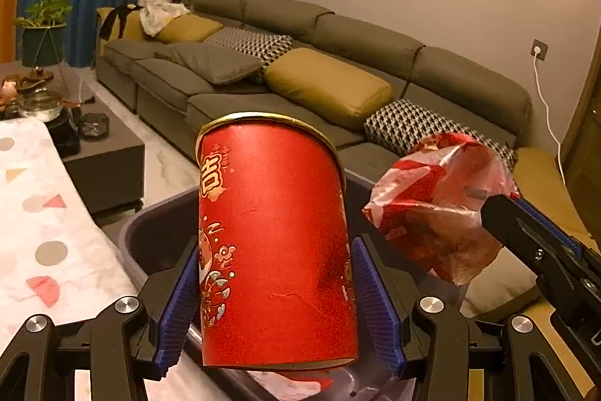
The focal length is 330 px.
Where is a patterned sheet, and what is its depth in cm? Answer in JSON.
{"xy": [45, 255], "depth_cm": 20.9}
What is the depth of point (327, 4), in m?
1.933
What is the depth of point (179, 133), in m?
1.525
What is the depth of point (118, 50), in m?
1.895
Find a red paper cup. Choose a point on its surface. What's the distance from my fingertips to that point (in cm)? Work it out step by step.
Where the fingertips would meet: pixel (279, 247), depth ~ 13.1 cm
Red paper cup: pixel (273, 241), depth ~ 9.0 cm
Forward = object depth - fingertip depth = 9.0 - 13.1 = -4.1 cm
Right of the fingertips ~ -0.2 cm
Down from the fingertips ~ -1.3 cm
Straight-line distance = sqrt(forward**2 + right**2 + down**2) = sqrt((-4.1)**2 + (-0.2)**2 + (-1.3)**2) = 4.3 cm
